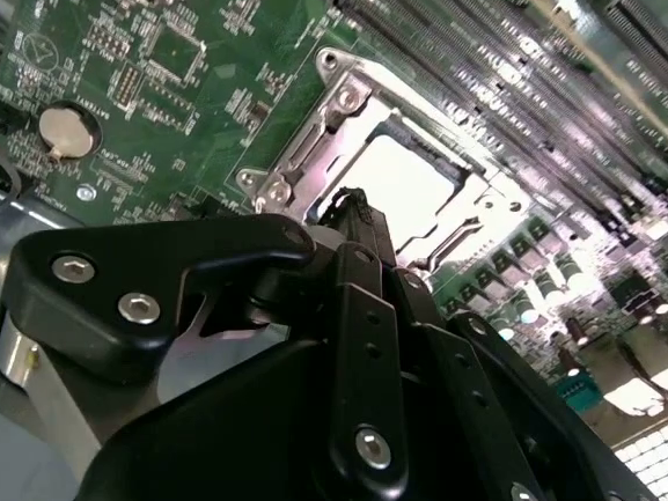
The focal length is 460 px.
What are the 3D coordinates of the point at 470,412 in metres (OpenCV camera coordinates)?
(0.023, 0.028, 0.078)

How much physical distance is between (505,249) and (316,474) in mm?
166

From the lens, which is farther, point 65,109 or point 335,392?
point 65,109

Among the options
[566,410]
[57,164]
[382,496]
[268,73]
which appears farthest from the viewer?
[57,164]

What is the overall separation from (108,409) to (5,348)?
23mm

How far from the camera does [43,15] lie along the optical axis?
15.6 centimetres

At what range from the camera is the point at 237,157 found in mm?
184

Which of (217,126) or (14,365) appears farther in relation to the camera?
(217,126)

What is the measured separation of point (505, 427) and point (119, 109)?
169mm

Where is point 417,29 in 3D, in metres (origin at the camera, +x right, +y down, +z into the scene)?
(0.028, -0.074, 0.153)

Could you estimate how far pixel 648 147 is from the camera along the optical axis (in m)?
0.175

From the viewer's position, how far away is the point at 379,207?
18.6 centimetres

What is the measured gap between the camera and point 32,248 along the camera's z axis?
0.238 feet

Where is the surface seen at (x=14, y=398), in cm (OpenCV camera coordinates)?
(-5.6, 2.6, 7.8)

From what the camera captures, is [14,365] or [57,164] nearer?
[14,365]

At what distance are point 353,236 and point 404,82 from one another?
0.066 metres

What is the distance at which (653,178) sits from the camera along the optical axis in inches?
7.06

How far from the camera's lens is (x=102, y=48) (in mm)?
161

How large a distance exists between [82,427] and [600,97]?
0.605 feet

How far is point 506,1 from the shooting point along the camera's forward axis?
0.148m

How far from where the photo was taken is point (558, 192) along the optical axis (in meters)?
0.188

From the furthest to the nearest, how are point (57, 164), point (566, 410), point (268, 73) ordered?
point (57, 164) → point (268, 73) → point (566, 410)

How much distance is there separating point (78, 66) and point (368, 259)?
0.431ft
